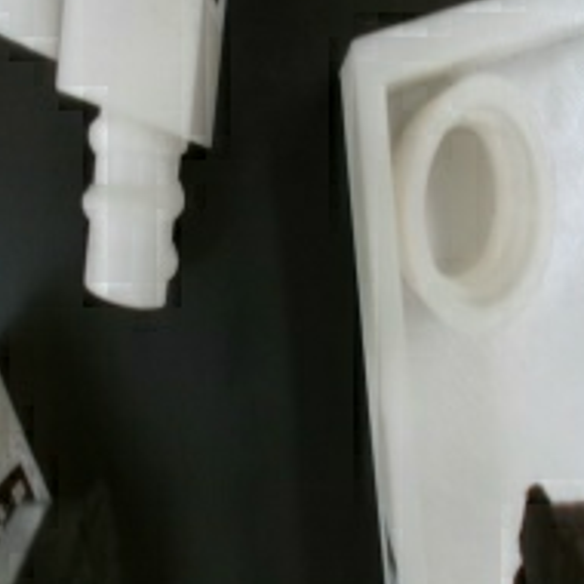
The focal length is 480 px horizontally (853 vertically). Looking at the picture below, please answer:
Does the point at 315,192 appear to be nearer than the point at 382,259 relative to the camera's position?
No

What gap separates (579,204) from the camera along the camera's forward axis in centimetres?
13.5

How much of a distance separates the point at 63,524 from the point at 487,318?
0.089 m

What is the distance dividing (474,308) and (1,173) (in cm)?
12.9

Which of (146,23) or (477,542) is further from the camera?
(477,542)

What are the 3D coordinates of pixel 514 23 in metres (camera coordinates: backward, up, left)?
(-0.102, 0.032, -0.047)

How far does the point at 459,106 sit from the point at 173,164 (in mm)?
67

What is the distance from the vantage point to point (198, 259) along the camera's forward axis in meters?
0.139

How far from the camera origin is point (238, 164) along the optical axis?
0.137m

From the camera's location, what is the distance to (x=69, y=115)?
0.448 feet

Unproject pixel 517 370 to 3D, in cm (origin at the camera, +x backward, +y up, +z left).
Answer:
(-13.8, -1.2, -6.3)

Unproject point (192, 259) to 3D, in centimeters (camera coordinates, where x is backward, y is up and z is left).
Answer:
(-13.9, 0.5, 2.9)

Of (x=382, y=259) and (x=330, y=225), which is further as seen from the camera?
(x=330, y=225)

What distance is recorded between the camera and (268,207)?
138 millimetres

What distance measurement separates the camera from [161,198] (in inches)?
4.59

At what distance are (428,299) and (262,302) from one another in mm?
49

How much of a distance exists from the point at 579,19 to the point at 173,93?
8.7 cm

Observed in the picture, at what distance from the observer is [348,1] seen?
13.4 cm

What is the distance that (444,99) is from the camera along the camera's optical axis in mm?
109

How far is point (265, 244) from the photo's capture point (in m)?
0.139
